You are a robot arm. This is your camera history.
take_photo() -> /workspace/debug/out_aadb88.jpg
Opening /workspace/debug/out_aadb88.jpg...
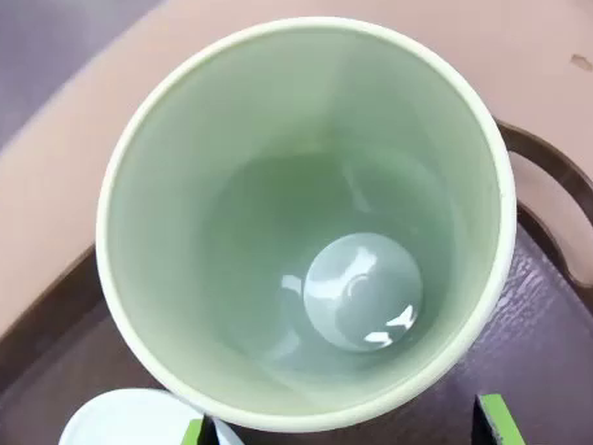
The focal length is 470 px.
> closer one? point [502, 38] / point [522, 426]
Point [522, 426]
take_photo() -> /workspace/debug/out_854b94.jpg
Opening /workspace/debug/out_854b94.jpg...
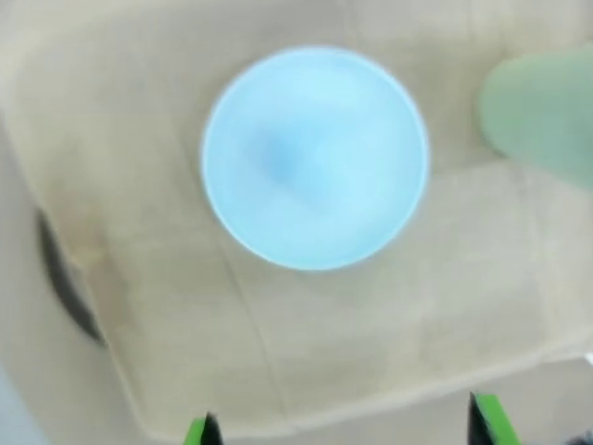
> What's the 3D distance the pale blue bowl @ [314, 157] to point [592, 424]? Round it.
44 centimetres
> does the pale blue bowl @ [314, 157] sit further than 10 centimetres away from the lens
Yep
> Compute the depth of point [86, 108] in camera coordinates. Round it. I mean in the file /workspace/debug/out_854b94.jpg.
26 centimetres
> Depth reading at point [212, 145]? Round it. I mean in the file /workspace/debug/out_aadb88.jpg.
12 centimetres
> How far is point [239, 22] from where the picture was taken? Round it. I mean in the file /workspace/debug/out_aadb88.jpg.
29 centimetres
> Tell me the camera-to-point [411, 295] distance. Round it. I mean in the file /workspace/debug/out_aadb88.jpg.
20 centimetres
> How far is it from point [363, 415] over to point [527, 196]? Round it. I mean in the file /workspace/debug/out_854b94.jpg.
22 centimetres
